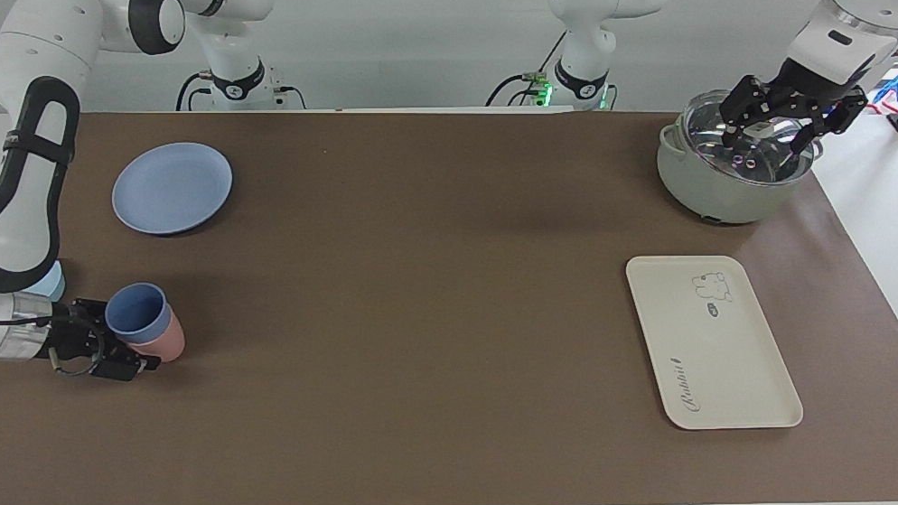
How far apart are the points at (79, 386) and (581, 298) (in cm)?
84.5
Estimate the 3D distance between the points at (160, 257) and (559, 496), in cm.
78.1
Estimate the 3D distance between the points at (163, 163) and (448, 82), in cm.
112.4
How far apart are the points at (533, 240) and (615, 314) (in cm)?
19.8
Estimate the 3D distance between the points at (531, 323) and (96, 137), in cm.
98.1
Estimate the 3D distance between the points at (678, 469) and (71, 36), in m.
1.034
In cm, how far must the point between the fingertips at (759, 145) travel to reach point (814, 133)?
6.0
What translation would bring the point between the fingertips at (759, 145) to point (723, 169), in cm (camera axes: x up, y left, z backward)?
-0.7, -9.8, -26.1
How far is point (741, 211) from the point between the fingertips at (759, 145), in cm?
33.0
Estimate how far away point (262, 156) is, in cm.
116.7
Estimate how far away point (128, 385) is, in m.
0.881
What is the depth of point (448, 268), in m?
1.017
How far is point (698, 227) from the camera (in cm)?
107.5
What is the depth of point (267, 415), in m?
0.859
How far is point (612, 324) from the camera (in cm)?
95.5
